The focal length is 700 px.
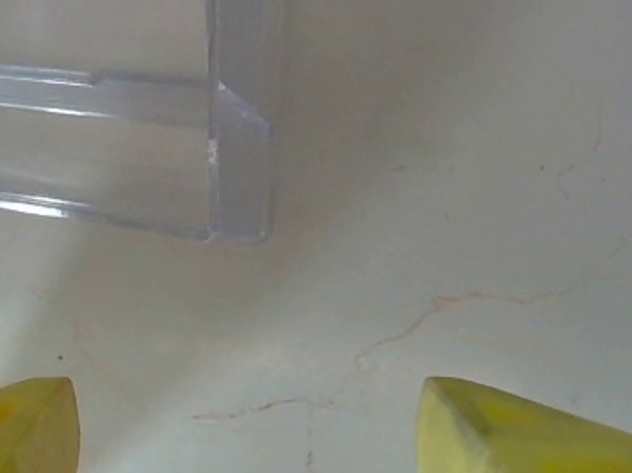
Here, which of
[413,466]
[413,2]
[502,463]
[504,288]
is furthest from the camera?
[413,466]

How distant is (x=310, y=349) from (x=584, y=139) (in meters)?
0.090

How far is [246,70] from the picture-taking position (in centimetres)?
17.6

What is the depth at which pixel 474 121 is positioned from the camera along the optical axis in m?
0.173

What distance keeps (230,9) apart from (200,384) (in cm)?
10.9

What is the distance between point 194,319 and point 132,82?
70 millimetres

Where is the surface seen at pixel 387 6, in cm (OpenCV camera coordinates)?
(1.7, -5.5, 16.6)

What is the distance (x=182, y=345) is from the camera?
0.678ft

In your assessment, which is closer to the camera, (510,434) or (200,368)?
(510,434)

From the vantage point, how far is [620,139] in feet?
0.557

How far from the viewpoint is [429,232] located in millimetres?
184

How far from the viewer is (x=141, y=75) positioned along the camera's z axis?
0.180 meters

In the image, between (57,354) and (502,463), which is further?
(57,354)

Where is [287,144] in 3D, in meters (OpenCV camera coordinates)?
(-0.008, -0.024, 0.181)

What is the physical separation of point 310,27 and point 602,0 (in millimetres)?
66

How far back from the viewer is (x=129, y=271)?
7.92 inches

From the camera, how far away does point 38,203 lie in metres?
0.198
